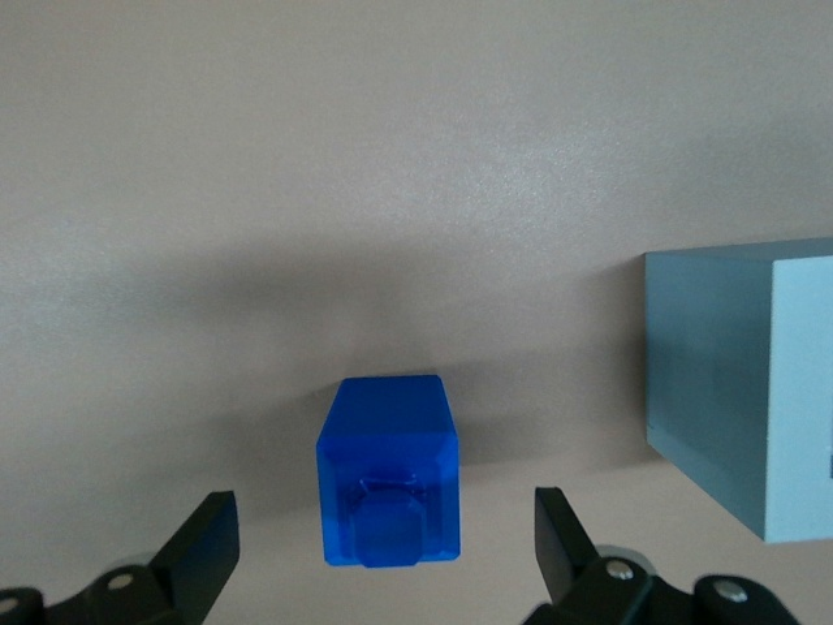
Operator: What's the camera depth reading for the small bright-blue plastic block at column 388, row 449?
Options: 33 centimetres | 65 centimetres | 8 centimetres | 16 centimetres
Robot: 16 centimetres
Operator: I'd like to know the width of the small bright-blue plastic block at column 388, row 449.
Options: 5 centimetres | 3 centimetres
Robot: 5 centimetres
